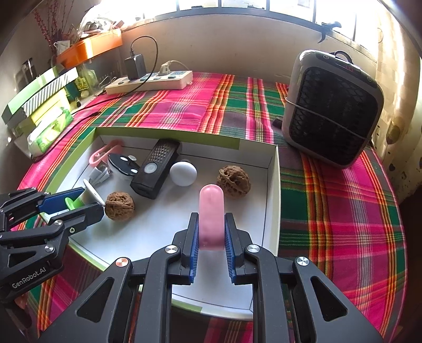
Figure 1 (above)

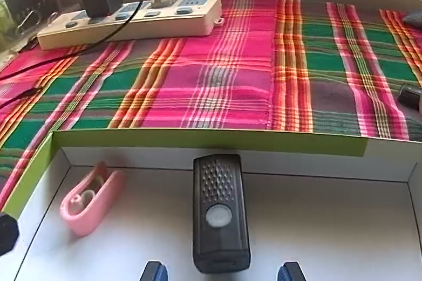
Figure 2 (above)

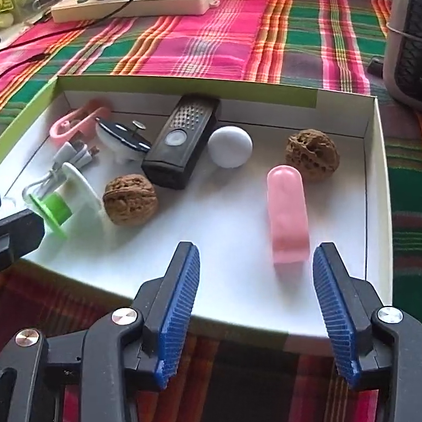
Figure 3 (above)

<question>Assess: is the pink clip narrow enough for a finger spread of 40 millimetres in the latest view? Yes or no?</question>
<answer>Yes.</answer>
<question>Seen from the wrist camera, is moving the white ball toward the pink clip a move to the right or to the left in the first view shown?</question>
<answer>Left.</answer>
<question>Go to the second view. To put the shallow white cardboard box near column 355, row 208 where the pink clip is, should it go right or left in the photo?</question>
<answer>Left.</answer>
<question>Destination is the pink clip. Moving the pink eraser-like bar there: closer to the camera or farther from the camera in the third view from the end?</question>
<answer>Farther.</answer>
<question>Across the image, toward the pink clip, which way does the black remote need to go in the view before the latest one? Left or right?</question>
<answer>Left.</answer>
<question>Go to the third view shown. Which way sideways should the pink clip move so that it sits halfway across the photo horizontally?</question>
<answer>Left.</answer>
